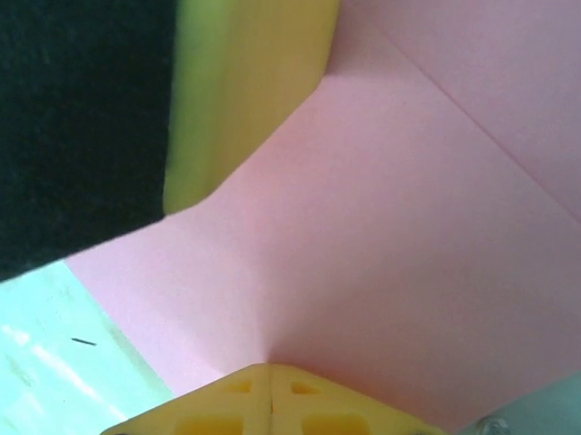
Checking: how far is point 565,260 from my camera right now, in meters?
The camera is 0.065 m from point 565,260.

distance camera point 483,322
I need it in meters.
Roughly 0.072 m.

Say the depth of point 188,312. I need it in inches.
Estimated at 4.0 in.

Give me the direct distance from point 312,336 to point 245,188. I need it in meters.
Around 0.032 m.

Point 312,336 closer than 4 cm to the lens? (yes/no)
no

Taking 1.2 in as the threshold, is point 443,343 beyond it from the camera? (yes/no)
yes

